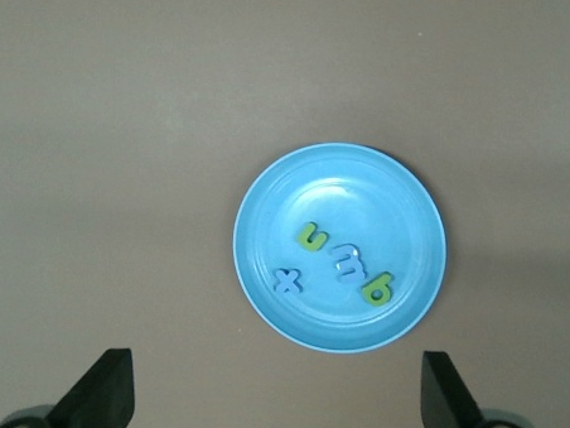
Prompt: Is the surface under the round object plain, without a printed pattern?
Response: Yes, the surface is plain.

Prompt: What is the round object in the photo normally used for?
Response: Serving or holding food.

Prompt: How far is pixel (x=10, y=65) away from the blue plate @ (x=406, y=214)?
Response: 450 mm

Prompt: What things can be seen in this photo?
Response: A blue plate holding two green letters and two blue letters sits on a greyish-brown surface, with two dark gripper fingers at the bottom edge.

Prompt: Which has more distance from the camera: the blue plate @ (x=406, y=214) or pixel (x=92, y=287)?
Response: pixel (x=92, y=287)

